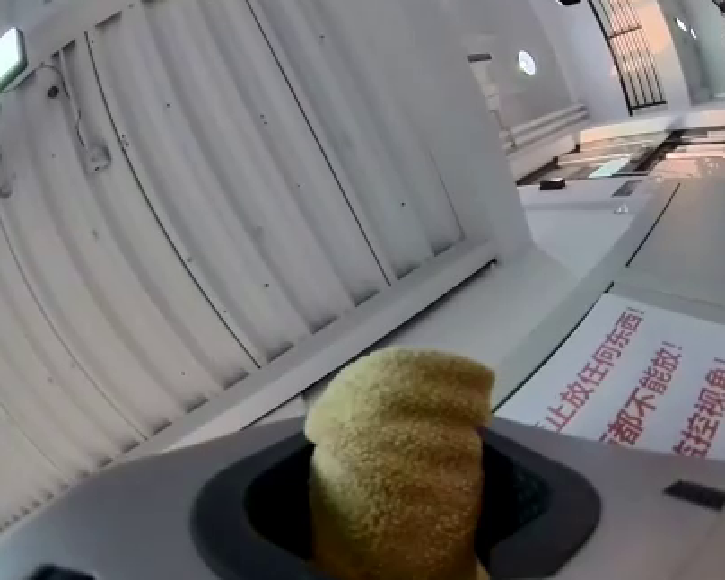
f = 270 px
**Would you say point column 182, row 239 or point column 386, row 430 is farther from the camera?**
I think point column 182, row 239.

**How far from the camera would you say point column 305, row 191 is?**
Its depth is about 1097 millimetres.

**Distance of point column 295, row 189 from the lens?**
1081 millimetres.

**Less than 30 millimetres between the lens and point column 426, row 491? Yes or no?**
No.

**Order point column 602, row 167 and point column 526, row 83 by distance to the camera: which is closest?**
Point column 602, row 167, I think.

